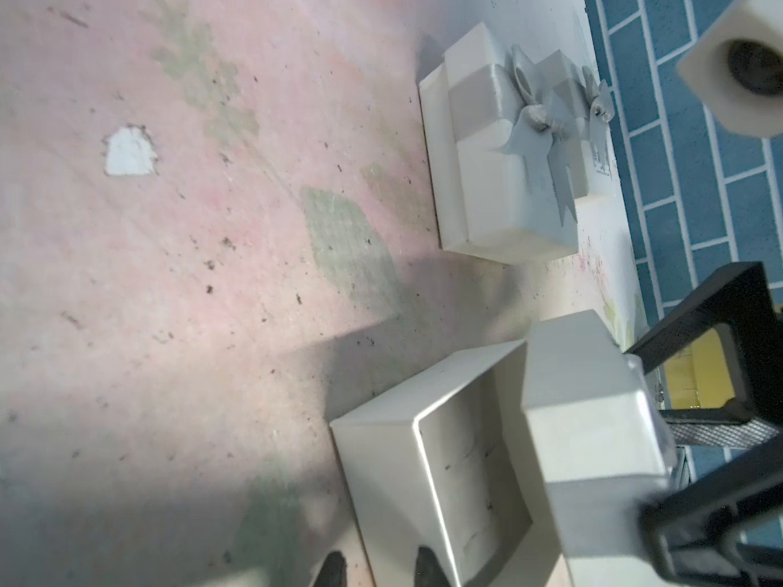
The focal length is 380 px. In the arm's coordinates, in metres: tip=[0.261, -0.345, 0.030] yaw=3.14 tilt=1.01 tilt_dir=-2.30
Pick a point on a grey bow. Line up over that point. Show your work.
Grey bow: pixel (537, 116)
Where the gripper would land: (344, 543)
Offset right in the picture ~ 0.062 m
Offset up in the picture ~ 0.140 m
Picture right, in the arm's axes = (cos(yaw), sin(yaw)) = (cos(3.14), sin(3.14)) = (-1.000, 0.002)
Picture up, in the arm's axes = (-sin(yaw), cos(yaw)) = (-0.002, -1.000)
Move = offset right * picture right + offset up * picture up = 0.062 * (-1.000, 0.002) + 0.140 * (-0.002, -1.000) = (-0.062, -0.140) m
Goal = tip + move = (0.261, -0.345) + (-0.062, -0.140) = (0.199, -0.485) m
Distance to move = sqrt((-0.062)**2 + (-0.140)**2) = 0.153 m
Lined up before moving (within 0.02 m)? 0.153 >= 0.02, so no
